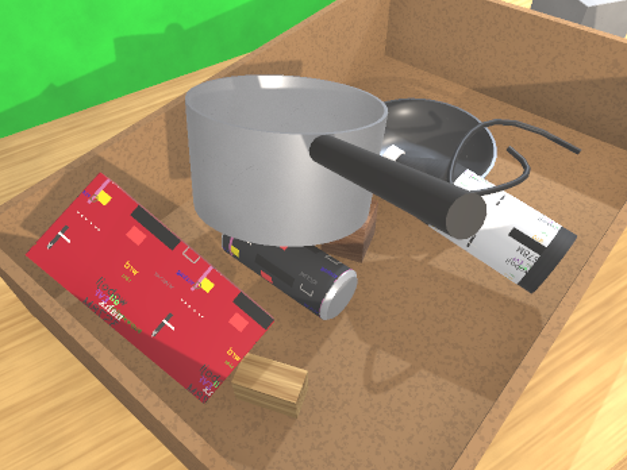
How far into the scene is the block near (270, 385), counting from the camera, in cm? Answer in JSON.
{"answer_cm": 40.0}

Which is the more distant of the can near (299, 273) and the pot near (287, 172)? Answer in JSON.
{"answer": "can"}

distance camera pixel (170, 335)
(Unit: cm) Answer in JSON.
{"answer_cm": 38.5}

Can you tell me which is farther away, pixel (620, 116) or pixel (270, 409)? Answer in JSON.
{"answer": "pixel (620, 116)"}

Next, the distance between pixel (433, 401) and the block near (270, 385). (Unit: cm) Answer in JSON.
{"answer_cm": 13.8}

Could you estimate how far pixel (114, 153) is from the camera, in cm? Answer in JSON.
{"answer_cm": 47.3}

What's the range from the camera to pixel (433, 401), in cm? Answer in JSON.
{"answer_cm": 42.3}

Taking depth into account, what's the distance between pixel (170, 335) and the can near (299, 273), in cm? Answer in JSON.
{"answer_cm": 12.6}

